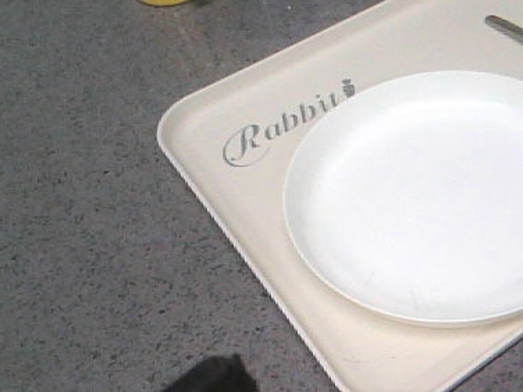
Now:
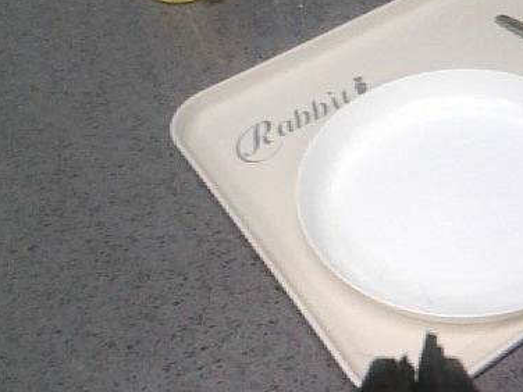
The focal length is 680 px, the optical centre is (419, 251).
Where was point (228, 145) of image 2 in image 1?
[215, 149]
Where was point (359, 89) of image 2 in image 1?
[347, 92]
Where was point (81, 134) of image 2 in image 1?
[66, 140]
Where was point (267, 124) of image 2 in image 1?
[254, 128]
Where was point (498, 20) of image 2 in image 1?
[487, 20]
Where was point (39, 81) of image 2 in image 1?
[24, 86]
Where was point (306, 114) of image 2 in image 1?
[294, 118]
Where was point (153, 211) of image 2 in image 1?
[139, 218]
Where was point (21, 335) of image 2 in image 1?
[6, 345]
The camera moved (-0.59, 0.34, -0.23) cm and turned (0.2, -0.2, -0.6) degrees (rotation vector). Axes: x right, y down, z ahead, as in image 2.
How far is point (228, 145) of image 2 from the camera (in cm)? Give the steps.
In image 1: (215, 149)
Lens distortion: small
Corrected for the turn = (215, 149) rotated by (-0.2, 0.2, 0.6) degrees = (219, 149)
Disparity in x = 219 − 228 = -9 px, too small to triangulate
Depth by eye ≈ 43.3 cm
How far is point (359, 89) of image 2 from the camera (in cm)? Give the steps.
In image 1: (347, 92)
Lens distortion: small
Corrected for the turn = (347, 92) rotated by (-0.2, 0.2, 0.6) degrees = (351, 94)
Disparity in x = 351 − 359 = -8 px, too small to triangulate
Depth by eye ≈ 45.8 cm
